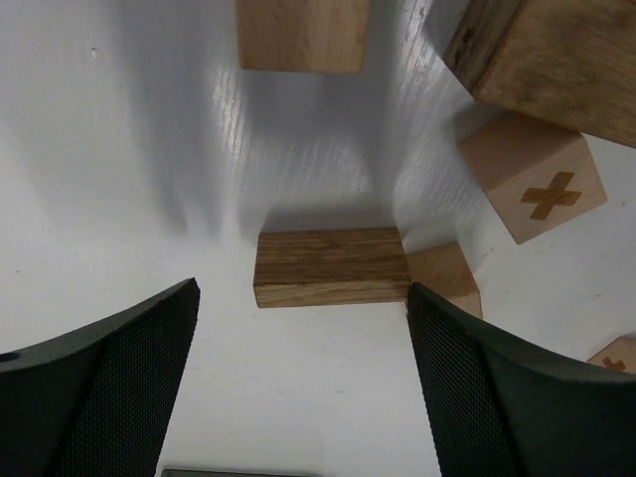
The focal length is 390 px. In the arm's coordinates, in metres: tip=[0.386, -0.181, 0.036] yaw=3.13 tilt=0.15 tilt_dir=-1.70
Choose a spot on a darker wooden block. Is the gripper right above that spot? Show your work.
Darker wooden block: pixel (328, 267)
Going straight down, the gripper lands at: (301, 287)
Gap right in the picture: about 0.010 m
Gap up in the picture: about 0.005 m
Picture right, in the arm's axes = (cos(yaw), sin(yaw)) = (cos(3.13), sin(3.13)) = (-1.000, 0.012)
Picture up, in the arm's axes = (-sin(yaw), cos(yaw)) = (-0.012, -1.000)
Move = gap right * picture right + gap up * picture up = 0.010 * (-1.000, 0.012) + 0.005 * (-0.012, -1.000) = (-0.010, -0.005) m
Target = tip + move = (0.386, -0.181) + (-0.010, -0.005) = (0.376, -0.186) m
Distance to move = sqrt((-0.010)^2 + (-0.005)^2) = 0.011 m
Lined up (within 0.02 m)? 0.011 < 0.02, so yes
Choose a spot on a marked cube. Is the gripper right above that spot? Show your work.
Marked cube: pixel (533, 166)
Going straight down, the gripper lands at: (301, 287)
Gap right in the picture: about 0.068 m
Gap up in the picture: about 0.054 m
Picture right, in the arm's axes = (cos(yaw), sin(yaw)) = (cos(3.13), sin(3.13)) = (-1.000, 0.012)
Picture up, in the arm's axes = (-sin(yaw), cos(yaw)) = (-0.012, -1.000)
Move = gap right * picture right + gap up * picture up = 0.068 * (-1.000, 0.012) + 0.054 * (-0.012, -1.000) = (-0.069, -0.053) m
Target = tip + move = (0.386, -0.181) + (-0.069, -0.053) = (0.317, -0.234) m
Distance to move = sqrt((-0.069)^2 + (-0.053)^2) = 0.087 m
Lined up (within 0.02 m)? 0.087 >= 0.02, so no
